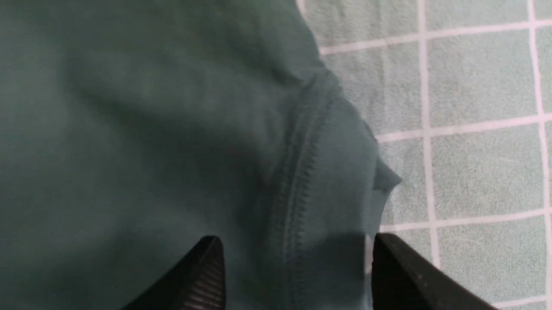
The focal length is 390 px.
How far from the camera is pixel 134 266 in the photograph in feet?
0.522

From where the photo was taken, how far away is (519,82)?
16.6 cm

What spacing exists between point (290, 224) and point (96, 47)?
0.103 metres

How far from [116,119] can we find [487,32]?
15.6cm

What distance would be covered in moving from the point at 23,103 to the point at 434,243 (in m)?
0.177

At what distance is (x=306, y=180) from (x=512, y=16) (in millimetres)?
111

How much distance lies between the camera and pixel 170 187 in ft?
0.519

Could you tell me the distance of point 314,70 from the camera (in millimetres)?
159

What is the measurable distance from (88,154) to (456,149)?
15.2cm

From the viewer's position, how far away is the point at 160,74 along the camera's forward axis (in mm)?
154

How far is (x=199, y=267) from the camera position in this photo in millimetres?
94

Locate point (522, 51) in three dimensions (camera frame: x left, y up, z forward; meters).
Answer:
(-0.100, 0.046, 0.165)

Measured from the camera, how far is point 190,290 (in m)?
0.086

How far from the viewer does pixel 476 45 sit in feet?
0.539

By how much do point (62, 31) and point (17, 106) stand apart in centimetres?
3.4

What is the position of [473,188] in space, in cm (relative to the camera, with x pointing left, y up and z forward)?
(-8.1, -1.2, 16.9)

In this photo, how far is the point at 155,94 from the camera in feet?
0.500

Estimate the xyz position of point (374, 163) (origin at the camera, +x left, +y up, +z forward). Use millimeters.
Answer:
(-35, -1, 155)
